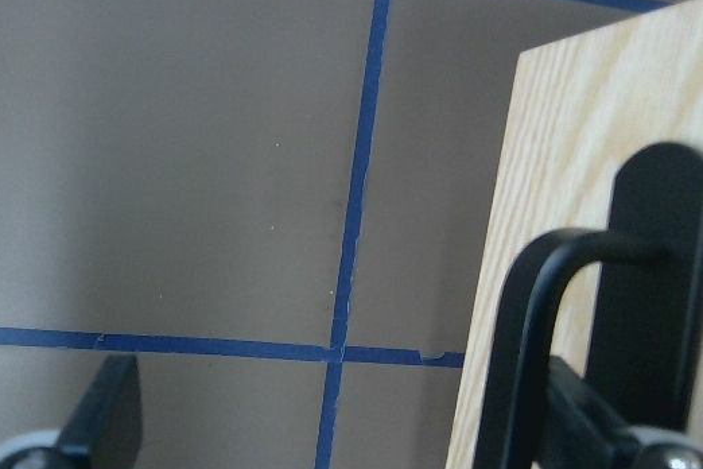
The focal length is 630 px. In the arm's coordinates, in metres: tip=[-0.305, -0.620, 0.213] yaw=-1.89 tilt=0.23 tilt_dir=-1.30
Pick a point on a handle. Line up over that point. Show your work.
Handle: at (523, 356)
Going straight down, the gripper lands at: (241, 261)
Gap right in the image ≈ 0.033 m
Gap up in the image ≈ 0.012 m (measured in the arm's xy plane; from this camera angle, the point appears below the landing spot)
Image right, in the arm's axes = (cos(yaw), sin(yaw)) = (cos(-1.89), sin(-1.89)) = (-0.314, -0.949)
Image up, in the arm's axes = (-sin(yaw), cos(yaw)) = (0.949, -0.314)
Move = gap right · image right + gap up · image up = 0.033 · (-0.314, -0.949) + 0.012 · (0.949, -0.314) = (0.001, -0.035) m
Target = tip + move = (-0.305, -0.620) + (0.001, -0.035) = (-0.304, -0.655) m
Distance to move = √(0.001² + (-0.035)²) = 0.035 m
Already lined up (within 0.02 m)? 0.035 ≥ 0.02, so no
